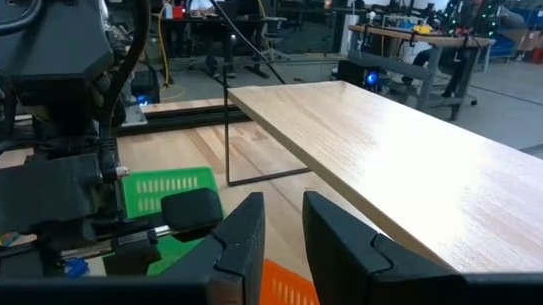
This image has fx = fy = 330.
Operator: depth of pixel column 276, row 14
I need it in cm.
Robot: The camera is 405.9 centimetres from pixel column 276, row 14.
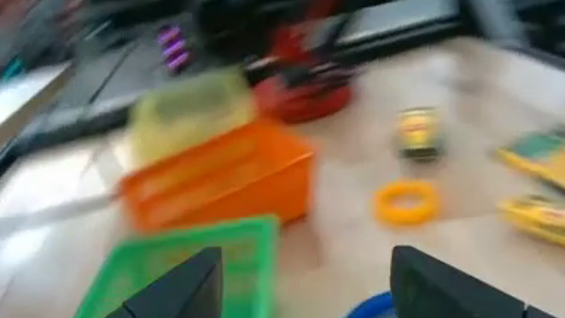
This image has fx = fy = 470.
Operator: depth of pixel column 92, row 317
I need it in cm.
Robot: The camera is 26.7 centimetres from pixel column 92, row 317.
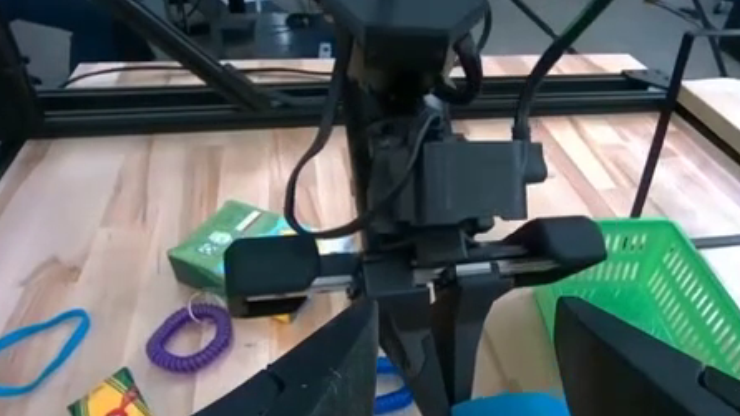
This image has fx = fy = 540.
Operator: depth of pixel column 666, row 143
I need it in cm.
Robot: The camera is 58.1 centimetres from pixel column 666, row 143.
